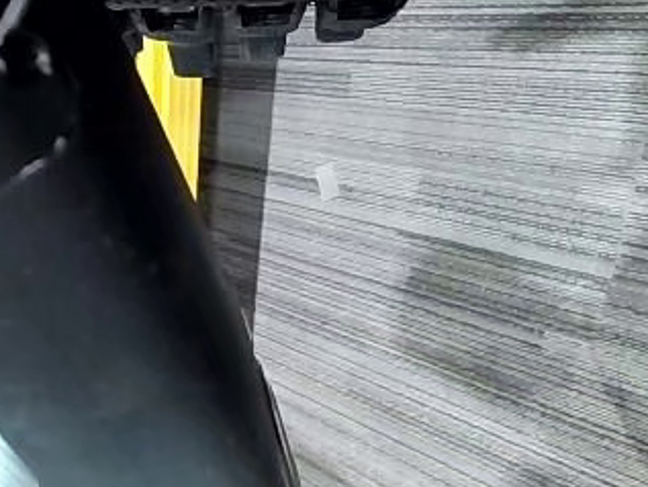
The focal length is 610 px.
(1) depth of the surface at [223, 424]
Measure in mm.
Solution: 82 millimetres
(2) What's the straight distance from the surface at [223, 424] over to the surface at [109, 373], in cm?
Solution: 2.0 centimetres
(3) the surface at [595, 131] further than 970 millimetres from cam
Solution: no
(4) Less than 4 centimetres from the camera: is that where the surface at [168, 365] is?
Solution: no
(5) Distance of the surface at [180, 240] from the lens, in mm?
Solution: 69 millimetres
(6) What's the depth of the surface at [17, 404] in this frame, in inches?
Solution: 2.7 inches
